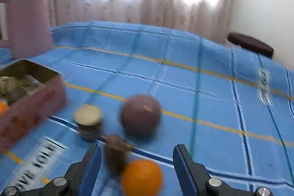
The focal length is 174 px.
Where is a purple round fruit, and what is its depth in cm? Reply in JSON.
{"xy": [140, 115], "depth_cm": 18.0}
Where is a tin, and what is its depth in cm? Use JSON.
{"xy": [21, 118], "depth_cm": 18.2}
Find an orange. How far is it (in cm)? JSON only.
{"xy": [142, 180], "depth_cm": 13.3}
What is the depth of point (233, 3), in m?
1.861
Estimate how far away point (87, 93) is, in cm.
27.2
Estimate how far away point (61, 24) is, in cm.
97.0
